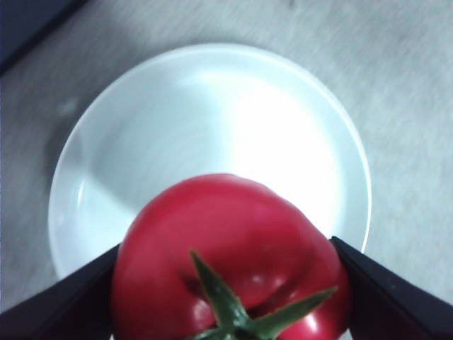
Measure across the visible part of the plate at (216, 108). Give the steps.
Actual size ≈ 18.3 cm
Opposite edges: (57, 167), (359, 140)
Apparent size = √((359 - 57)² + (167 - 140)²) = 303 px
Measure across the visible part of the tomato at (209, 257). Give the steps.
Actual size ≈ 6.3 cm
Opposite edges: (117, 257), (337, 257)
Apparent size = 337 - 117 = 220 px
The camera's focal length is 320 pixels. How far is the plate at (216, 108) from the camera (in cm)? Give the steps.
Distance from the camera = focal length × actual size / apparent size = 320 × 18.3 / 303 = 19.3 cm
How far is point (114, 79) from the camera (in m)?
0.193
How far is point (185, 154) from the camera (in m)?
0.200
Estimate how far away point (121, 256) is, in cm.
9.0
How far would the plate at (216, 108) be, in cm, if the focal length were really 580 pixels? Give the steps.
Distance from the camera = focal length × actual size / apparent size = 580 × 18.3 / 303 = 35.0 cm
